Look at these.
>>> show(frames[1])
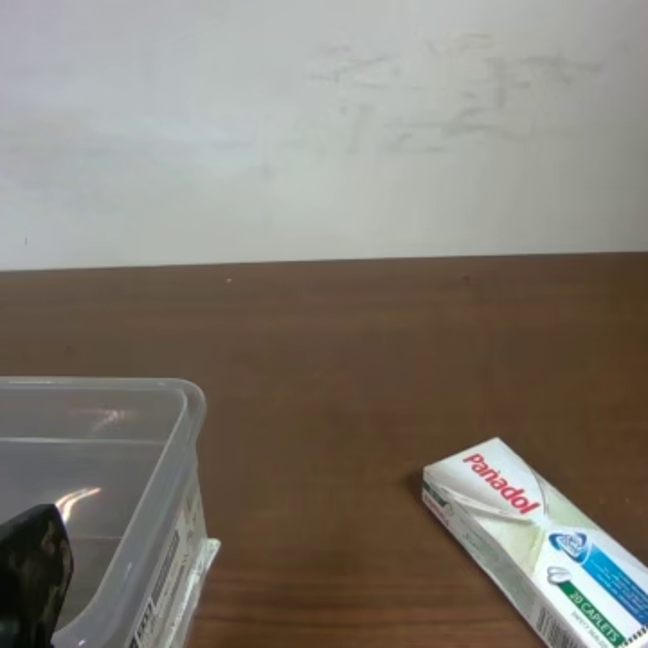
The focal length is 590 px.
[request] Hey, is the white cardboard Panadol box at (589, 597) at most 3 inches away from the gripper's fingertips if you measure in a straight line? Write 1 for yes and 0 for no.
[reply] 0
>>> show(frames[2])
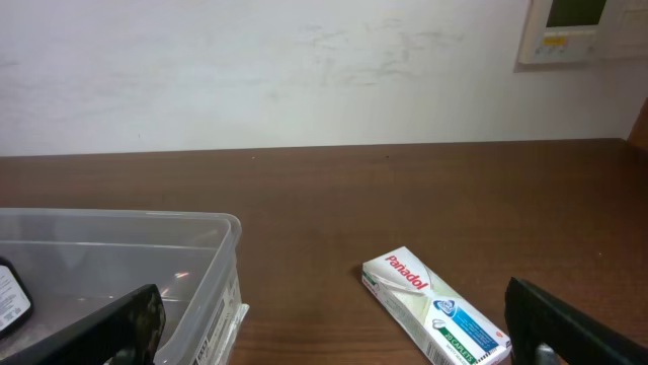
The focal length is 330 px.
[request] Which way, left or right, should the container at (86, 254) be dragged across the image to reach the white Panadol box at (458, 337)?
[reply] Right
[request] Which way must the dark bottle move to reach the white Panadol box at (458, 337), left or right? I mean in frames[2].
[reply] Right
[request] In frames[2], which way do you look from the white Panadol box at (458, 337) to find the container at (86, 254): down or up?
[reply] Up
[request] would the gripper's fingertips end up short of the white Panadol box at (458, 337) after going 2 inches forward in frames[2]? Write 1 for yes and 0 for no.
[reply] 1
